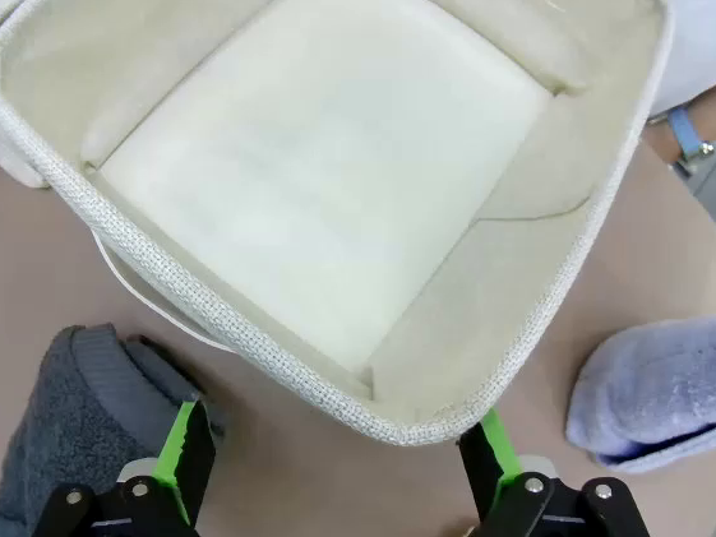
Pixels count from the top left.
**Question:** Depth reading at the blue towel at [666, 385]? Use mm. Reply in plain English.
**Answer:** The depth is 182 millimeters.

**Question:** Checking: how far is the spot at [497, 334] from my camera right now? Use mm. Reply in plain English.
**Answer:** Somewhere near 147 millimeters.

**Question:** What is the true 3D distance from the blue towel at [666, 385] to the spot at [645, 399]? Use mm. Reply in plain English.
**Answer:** roughly 16 millimeters

